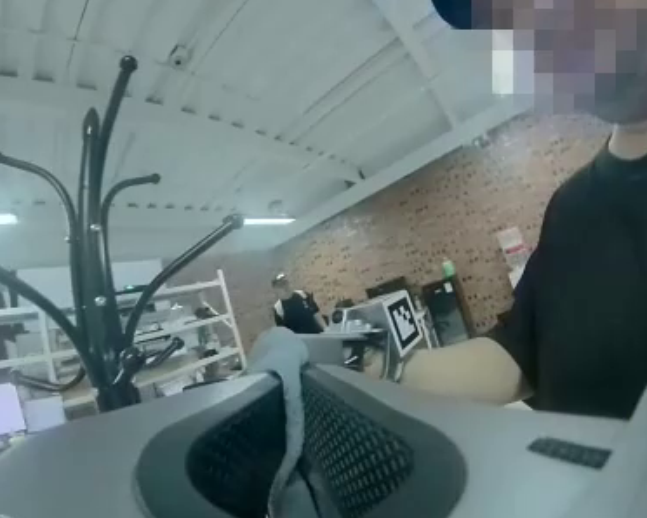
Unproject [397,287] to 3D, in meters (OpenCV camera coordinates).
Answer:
(1.020, 0.400, 3.600)

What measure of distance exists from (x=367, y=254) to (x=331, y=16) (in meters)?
3.056

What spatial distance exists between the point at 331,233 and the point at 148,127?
310.1 cm

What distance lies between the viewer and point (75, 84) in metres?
0.951

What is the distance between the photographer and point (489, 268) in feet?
9.879

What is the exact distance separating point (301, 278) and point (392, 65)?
3535mm

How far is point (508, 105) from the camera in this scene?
8.240 ft

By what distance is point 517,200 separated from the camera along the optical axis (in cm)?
271.4

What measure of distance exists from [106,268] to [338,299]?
4.077m

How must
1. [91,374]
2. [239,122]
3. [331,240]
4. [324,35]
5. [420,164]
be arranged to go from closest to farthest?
[91,374], [324,35], [239,122], [420,164], [331,240]

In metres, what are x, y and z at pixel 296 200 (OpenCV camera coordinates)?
(-0.413, -0.911, 4.002)

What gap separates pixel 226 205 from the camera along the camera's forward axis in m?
3.420

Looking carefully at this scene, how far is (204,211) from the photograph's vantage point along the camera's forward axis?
3.354 m

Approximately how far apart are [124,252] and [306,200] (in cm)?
276.1

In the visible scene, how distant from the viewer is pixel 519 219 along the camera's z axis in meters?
2.738

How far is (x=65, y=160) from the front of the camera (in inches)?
56.02

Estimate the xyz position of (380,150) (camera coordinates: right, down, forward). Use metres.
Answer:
(0.788, -1.461, 3.368)

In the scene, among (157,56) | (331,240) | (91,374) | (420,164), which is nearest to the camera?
(91,374)

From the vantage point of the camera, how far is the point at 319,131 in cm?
253.9

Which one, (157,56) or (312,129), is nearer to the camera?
(157,56)

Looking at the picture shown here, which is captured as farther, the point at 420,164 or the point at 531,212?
the point at 420,164

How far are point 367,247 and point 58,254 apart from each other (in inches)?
158.62

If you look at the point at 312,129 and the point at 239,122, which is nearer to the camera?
the point at 239,122
